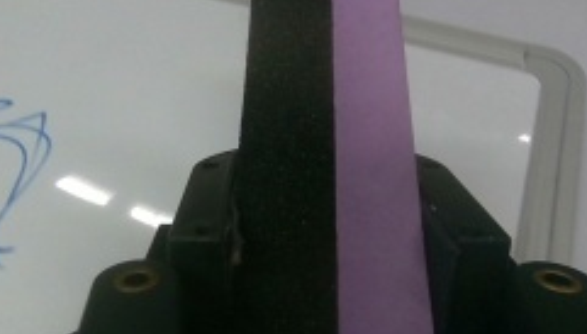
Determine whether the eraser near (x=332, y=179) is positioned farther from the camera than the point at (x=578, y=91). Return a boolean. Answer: false
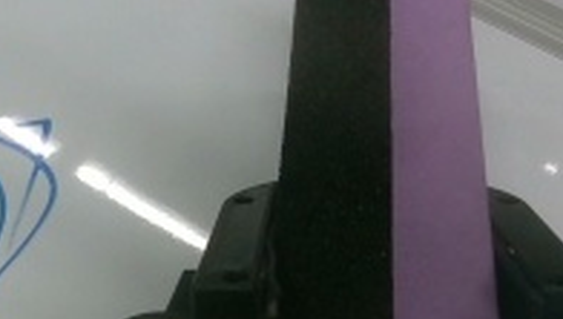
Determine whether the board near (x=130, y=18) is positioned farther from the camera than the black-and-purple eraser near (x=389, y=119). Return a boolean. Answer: true
